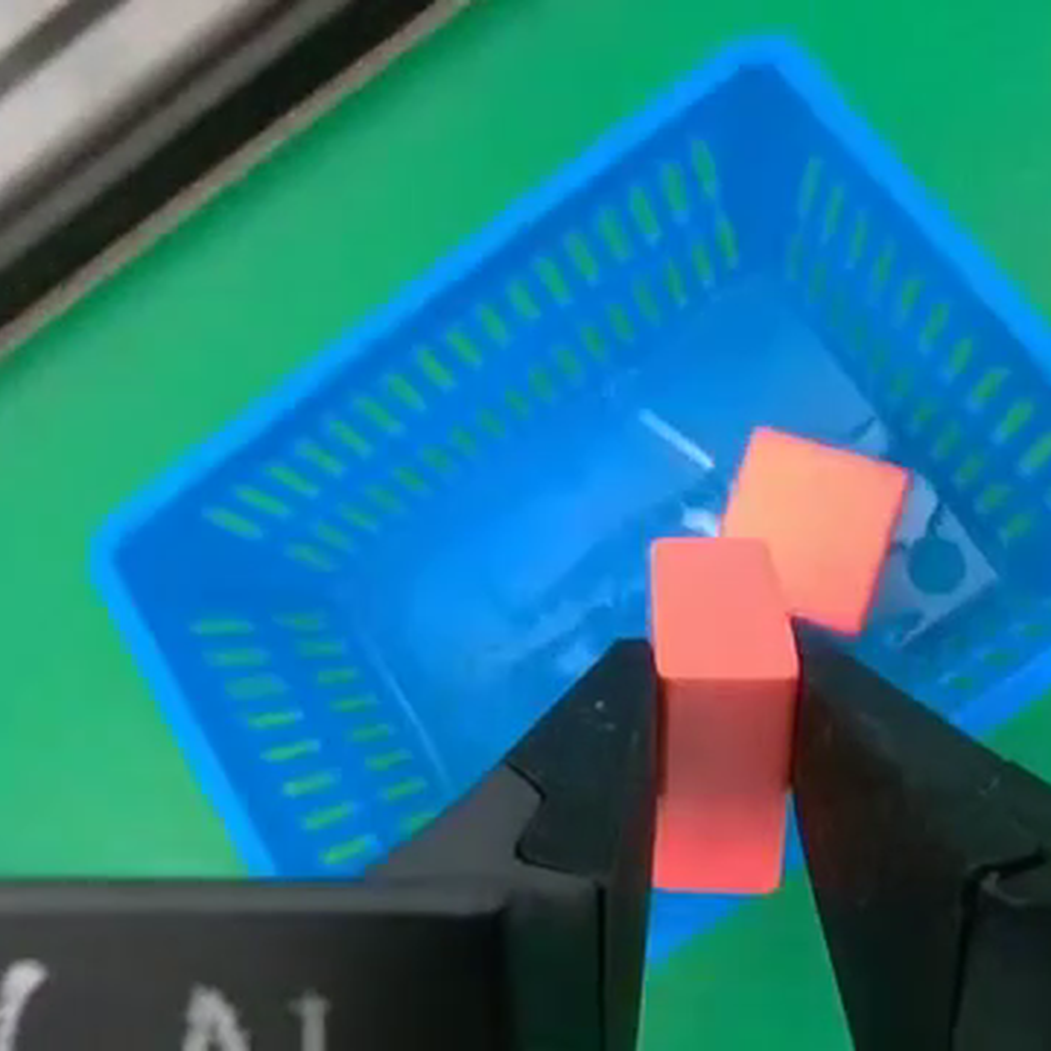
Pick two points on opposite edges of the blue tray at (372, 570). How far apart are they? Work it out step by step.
True span ≈ 15.2 cm
Opposite edges: (237, 841), (1005, 283)
Span in pixels = √((1005 - 237)² + (841 - 283)²) = 949 px
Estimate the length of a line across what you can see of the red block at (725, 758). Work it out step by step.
True span ≈ 4.2 cm
Opposite edges: (725, 541), (725, 891)
Span in pixels = 891 - 541 = 350 px
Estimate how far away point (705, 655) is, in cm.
9.9
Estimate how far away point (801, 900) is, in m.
0.191
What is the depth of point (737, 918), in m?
0.192
